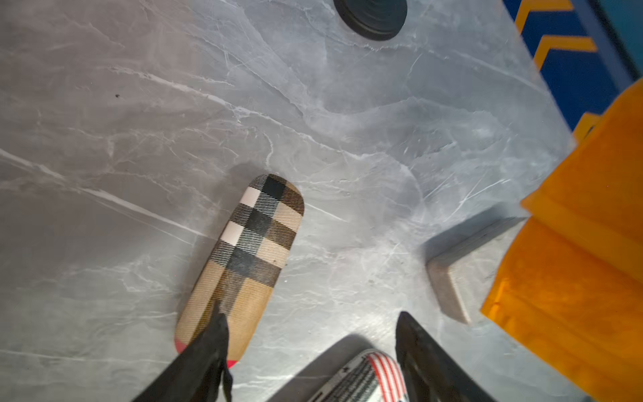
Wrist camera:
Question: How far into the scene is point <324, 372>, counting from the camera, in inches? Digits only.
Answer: 8.8

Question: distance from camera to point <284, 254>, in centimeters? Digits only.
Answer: 20.1

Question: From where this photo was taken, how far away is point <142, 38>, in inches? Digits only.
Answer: 9.3

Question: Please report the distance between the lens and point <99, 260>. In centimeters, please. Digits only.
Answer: 19.2

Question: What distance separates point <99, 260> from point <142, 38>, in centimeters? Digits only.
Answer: 21.0

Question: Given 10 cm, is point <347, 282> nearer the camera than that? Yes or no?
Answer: no

